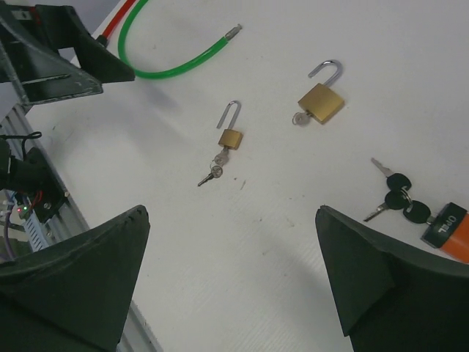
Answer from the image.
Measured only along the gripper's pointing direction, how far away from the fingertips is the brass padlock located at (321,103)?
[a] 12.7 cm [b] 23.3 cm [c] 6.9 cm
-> b
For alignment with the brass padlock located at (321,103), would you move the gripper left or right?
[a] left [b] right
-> b
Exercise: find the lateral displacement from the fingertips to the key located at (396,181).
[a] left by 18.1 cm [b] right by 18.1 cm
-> b
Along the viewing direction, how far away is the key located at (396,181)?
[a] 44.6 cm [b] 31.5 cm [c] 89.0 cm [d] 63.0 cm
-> b
